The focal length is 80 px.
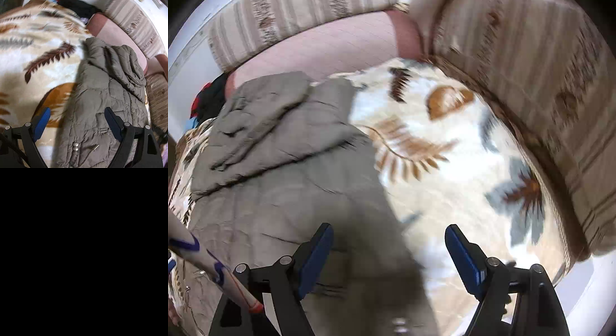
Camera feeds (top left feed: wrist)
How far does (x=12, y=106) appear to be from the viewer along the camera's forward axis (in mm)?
97

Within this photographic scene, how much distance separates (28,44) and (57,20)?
27.5 centimetres

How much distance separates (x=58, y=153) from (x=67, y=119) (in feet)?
0.24

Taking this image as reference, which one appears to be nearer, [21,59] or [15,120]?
[15,120]

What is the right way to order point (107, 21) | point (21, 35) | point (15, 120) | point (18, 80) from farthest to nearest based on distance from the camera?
point (107, 21) → point (21, 35) → point (18, 80) → point (15, 120)

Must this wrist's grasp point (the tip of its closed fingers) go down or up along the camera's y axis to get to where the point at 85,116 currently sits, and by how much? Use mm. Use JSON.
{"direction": "down", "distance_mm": 29}

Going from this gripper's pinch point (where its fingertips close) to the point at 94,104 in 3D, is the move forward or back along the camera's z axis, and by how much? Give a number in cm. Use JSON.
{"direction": "forward", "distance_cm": 5.1}

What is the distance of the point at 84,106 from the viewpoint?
0.16 m

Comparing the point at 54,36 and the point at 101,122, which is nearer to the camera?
the point at 101,122

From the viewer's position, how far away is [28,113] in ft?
0.37

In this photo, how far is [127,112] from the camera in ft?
0.83

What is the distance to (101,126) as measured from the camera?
166 millimetres

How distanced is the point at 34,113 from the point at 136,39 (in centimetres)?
85.5

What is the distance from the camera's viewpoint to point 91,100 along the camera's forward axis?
181 millimetres

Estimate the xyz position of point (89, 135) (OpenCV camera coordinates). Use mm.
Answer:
(13, 106, 138)

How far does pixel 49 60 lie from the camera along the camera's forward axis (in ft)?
0.64

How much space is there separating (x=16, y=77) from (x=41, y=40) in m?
0.15

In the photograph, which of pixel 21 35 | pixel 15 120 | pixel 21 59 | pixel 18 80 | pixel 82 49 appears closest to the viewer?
pixel 15 120

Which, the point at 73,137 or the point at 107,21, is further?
the point at 107,21

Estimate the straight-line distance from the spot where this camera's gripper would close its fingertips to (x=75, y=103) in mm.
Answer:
34

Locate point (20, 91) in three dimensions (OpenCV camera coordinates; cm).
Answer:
(-12.3, 1.4, 11.8)

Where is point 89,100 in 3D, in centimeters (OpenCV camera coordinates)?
(1.2, 3.6, 17.7)

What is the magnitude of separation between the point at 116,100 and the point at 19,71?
0.28 meters

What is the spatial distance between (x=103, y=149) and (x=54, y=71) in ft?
0.76

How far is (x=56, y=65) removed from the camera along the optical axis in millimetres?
202

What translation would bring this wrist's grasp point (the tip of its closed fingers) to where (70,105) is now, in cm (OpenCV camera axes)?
(-1.8, 0.8, 3.8)

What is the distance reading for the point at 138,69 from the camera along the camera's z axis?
342 millimetres
